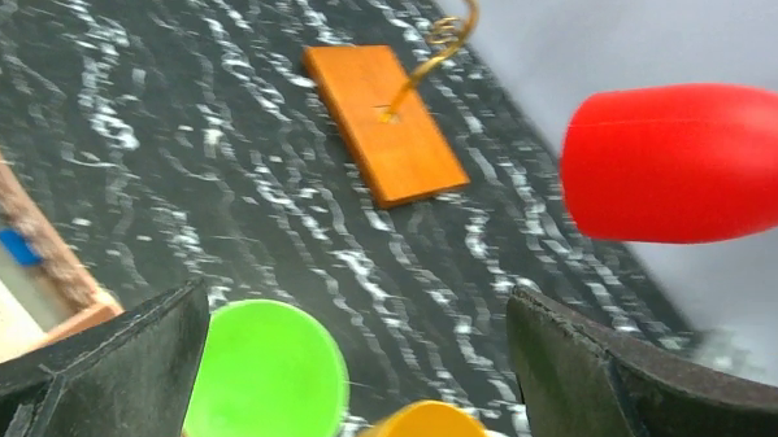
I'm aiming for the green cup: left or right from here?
Left.
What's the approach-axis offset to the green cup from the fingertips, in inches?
0.7 inches.
